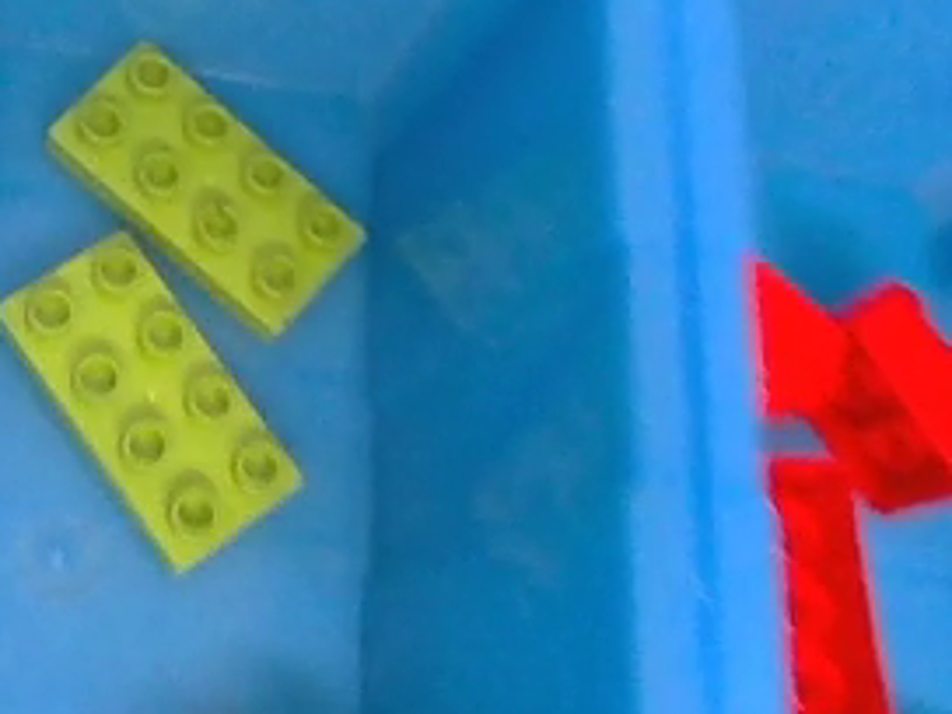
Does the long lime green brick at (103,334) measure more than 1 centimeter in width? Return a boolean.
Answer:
true
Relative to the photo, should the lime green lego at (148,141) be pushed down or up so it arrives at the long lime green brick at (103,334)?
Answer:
down
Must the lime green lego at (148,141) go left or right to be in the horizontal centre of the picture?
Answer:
right
